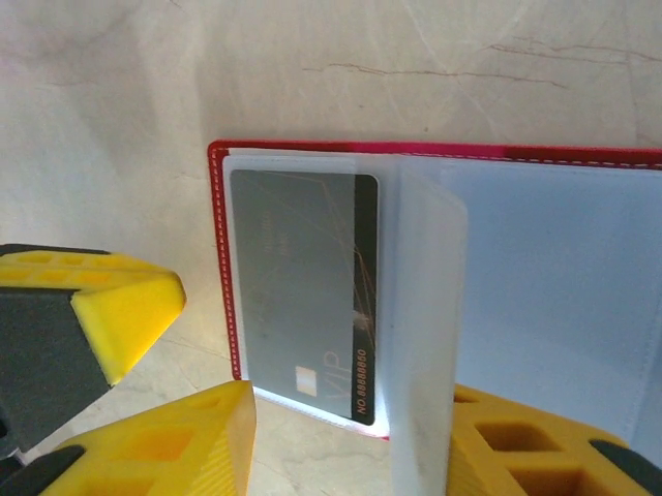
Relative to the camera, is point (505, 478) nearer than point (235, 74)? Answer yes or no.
yes

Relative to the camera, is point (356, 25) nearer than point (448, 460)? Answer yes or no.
no

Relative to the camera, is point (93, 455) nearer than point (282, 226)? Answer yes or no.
yes

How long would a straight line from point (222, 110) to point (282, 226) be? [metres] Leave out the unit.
0.052

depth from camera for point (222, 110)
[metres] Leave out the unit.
0.148

